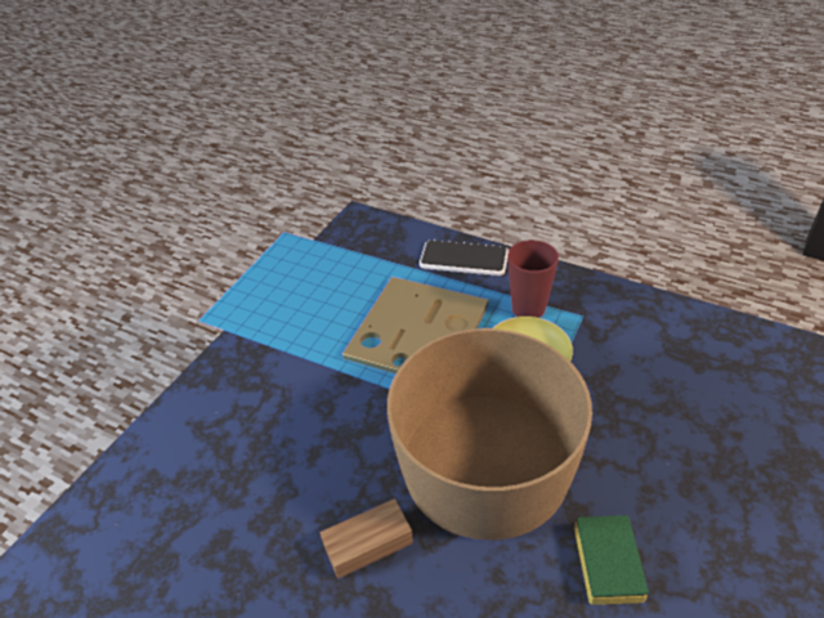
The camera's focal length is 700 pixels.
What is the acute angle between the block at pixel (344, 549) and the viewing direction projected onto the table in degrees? 68 degrees.
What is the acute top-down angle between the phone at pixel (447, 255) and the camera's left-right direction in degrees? 12 degrees.
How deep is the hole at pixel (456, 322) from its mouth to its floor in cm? 0.4 cm.
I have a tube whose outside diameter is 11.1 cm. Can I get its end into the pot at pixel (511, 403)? Yep.
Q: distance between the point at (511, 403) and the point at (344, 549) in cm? 30.4 cm.
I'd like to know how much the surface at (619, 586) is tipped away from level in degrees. 0 degrees.
